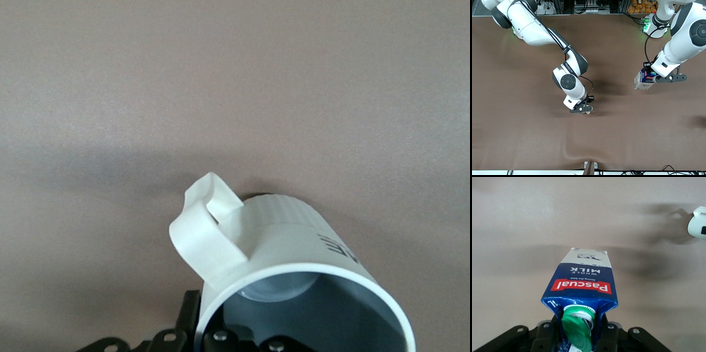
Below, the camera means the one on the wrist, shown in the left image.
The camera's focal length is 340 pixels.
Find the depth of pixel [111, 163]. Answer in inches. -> It's 8.8 inches away.
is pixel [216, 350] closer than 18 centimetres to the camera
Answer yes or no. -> Yes.
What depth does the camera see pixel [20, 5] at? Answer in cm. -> About 22.7 centimetres.
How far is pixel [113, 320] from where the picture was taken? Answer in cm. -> Approximately 23.2 centimetres.
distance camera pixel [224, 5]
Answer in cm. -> Approximately 20.7 centimetres.
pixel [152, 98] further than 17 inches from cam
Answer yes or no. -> No.
